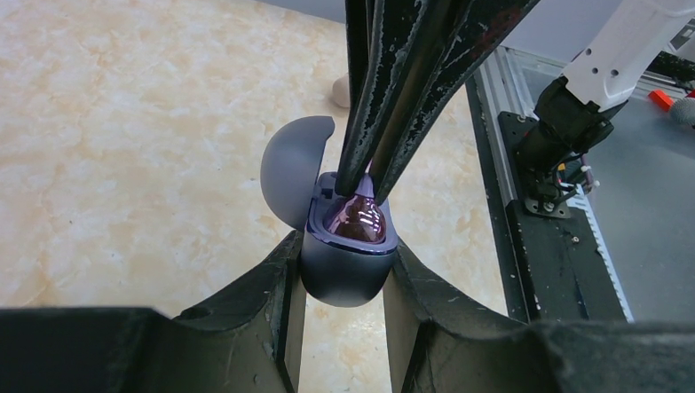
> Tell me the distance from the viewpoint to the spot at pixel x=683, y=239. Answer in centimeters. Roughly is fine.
In camera coordinates, the spot at pixel x=683, y=239 has a depth of 56cm.
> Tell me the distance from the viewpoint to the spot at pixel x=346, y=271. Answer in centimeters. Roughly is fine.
In camera coordinates, the spot at pixel x=346, y=271 has a depth of 10cm.
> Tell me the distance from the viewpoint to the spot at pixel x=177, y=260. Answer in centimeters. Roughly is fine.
In camera coordinates, the spot at pixel x=177, y=260 has a depth of 37cm.
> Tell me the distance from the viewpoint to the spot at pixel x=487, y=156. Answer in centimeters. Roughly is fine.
In camera coordinates, the spot at pixel x=487, y=156 has a depth of 57cm.
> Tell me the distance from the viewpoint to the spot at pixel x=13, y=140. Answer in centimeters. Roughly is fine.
In camera coordinates, the spot at pixel x=13, y=140 has a depth of 39cm.
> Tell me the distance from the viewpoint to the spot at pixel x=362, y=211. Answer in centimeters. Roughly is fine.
In camera coordinates, the spot at pixel x=362, y=211 has a depth of 11cm.
